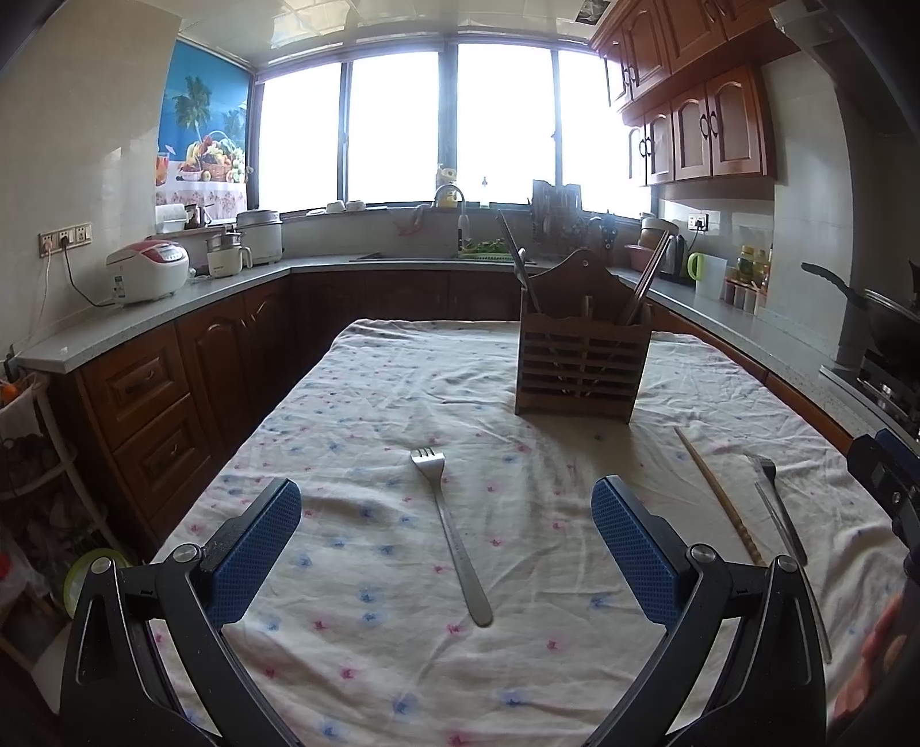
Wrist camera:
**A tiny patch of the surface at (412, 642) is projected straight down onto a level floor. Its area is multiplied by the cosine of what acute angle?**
0 degrees

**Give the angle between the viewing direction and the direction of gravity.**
66 degrees

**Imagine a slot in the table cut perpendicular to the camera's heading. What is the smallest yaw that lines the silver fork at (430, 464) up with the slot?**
71 degrees

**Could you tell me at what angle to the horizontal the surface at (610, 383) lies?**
90 degrees

